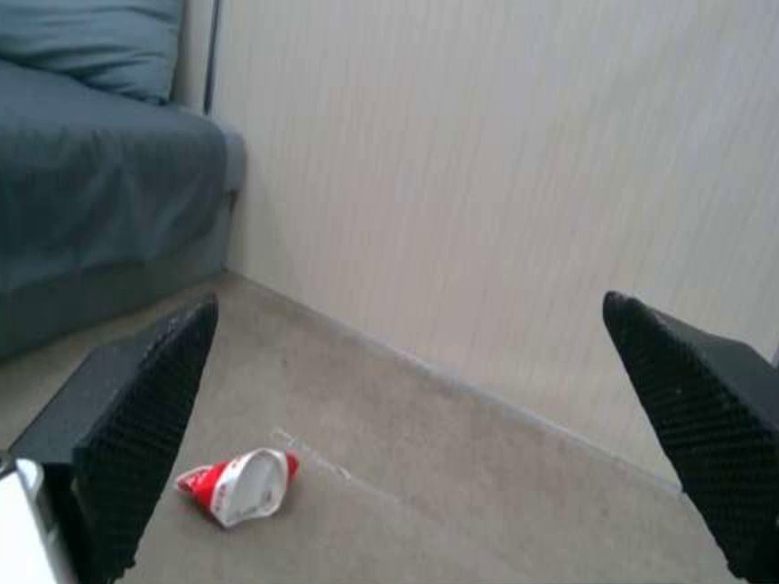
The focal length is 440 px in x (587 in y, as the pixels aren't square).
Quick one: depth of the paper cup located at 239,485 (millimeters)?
552
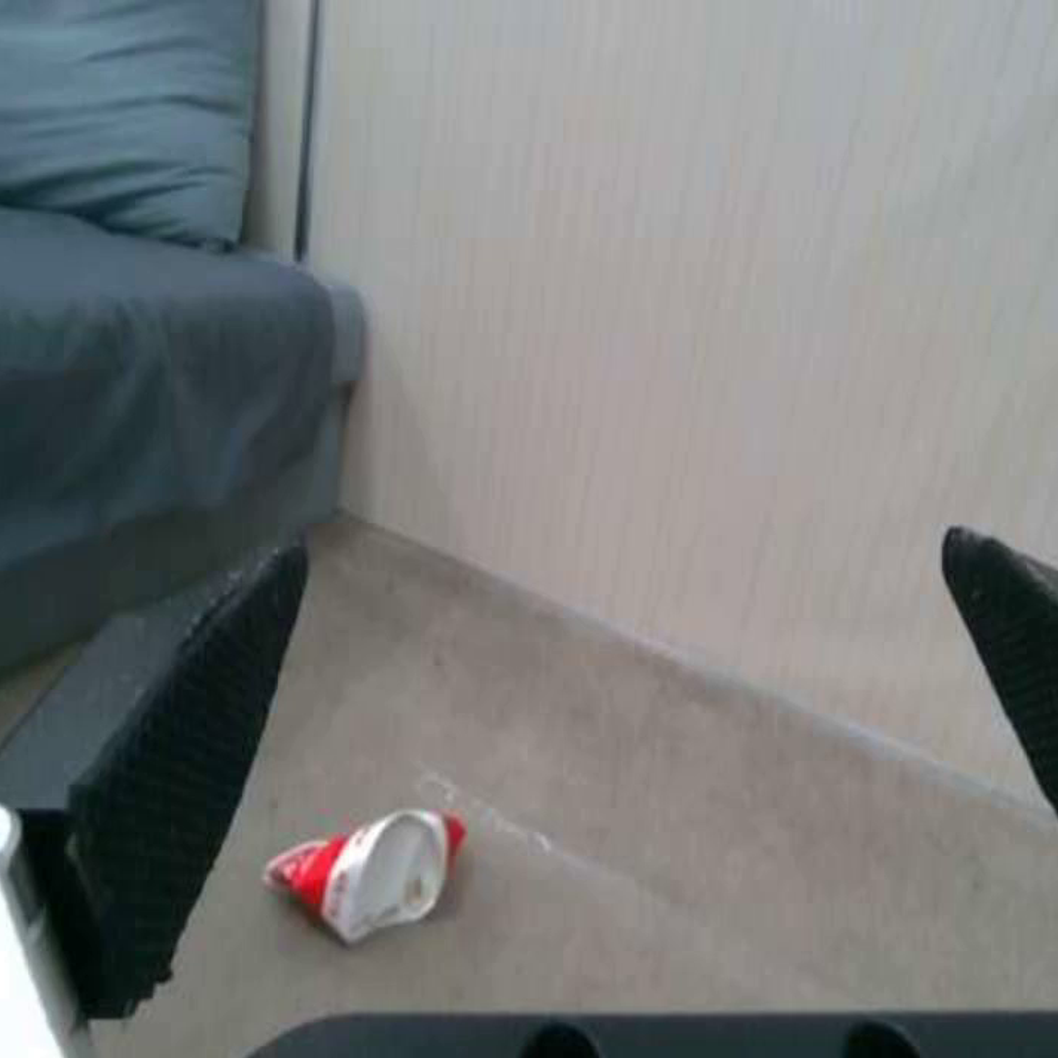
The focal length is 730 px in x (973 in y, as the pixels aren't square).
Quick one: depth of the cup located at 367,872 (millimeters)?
557
